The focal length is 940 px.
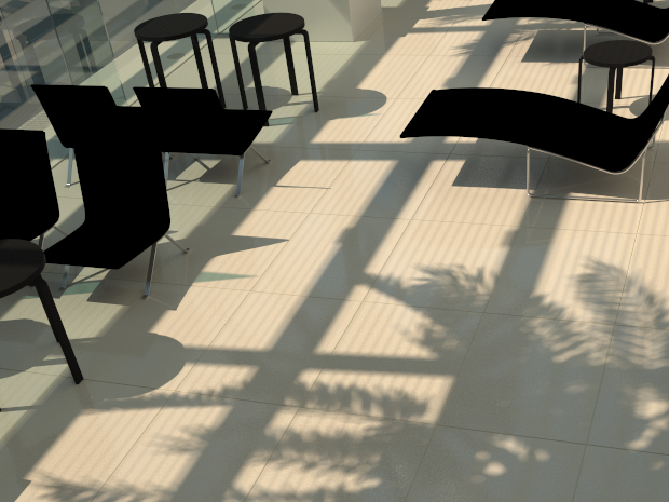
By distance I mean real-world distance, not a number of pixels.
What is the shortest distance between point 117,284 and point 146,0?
4.26 meters

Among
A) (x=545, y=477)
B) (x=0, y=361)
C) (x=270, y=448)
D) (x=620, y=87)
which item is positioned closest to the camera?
(x=545, y=477)

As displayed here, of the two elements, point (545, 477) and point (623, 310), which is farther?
point (623, 310)

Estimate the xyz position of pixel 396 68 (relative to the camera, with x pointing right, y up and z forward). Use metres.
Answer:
(0.63, 1.78, 10.01)

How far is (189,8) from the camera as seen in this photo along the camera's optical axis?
11020mm

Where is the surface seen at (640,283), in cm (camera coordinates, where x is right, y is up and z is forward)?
(197, -20, 608)

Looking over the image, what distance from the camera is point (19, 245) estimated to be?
5871mm

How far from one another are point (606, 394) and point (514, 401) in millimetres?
517

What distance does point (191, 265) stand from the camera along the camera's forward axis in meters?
7.03

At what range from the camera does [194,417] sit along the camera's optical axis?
5443mm

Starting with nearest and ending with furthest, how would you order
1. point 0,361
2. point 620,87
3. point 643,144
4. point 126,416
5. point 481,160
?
point 126,416 < point 0,361 < point 643,144 < point 481,160 < point 620,87

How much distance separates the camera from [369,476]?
481 cm

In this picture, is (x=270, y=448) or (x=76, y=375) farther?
(x=76, y=375)

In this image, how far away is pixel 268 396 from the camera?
553 centimetres

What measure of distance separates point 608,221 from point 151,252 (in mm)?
3232

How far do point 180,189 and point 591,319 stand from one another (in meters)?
3.81

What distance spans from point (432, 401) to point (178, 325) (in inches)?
75.9

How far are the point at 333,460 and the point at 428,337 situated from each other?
1219mm

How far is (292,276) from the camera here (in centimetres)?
670

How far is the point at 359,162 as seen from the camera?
8.19 metres

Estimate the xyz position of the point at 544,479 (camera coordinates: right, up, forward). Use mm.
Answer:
(1064, -1140, 4614)

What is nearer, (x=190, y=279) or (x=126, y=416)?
(x=126, y=416)

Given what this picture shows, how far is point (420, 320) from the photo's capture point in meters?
6.03
